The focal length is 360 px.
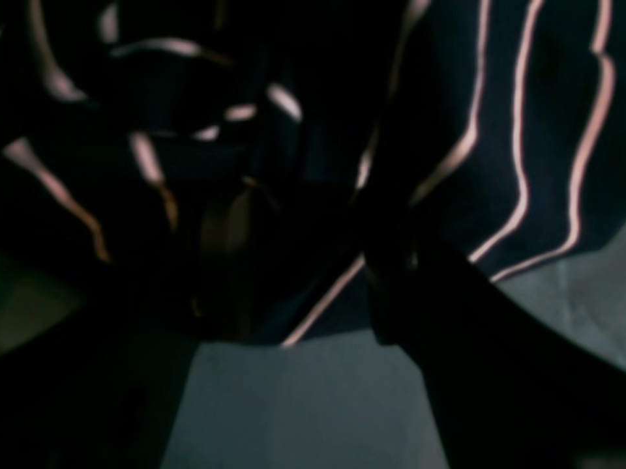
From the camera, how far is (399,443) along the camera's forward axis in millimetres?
136

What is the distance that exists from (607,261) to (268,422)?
154mm

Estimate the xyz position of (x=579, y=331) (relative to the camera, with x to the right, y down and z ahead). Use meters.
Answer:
(0.113, 0.041, 0.152)

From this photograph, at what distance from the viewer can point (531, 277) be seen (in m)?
0.152

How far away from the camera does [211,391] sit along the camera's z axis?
13.0 centimetres

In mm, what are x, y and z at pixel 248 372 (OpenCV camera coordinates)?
(-24, 51, 131)

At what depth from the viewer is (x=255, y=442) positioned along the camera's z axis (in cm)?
13.1

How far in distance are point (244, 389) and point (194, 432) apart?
0.079 ft

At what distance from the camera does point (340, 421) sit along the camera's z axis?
0.134m

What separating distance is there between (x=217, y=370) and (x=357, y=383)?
5.2 centimetres

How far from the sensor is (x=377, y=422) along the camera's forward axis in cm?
13.5

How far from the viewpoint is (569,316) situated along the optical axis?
152 millimetres

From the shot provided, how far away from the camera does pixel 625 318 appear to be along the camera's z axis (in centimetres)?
15.2

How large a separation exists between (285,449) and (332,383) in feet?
0.097

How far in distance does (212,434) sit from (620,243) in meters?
0.183

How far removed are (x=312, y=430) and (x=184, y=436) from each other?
0.153 feet

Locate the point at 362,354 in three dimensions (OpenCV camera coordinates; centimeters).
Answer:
(1.9, 4.5, 13.6)

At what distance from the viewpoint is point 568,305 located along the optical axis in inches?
5.96
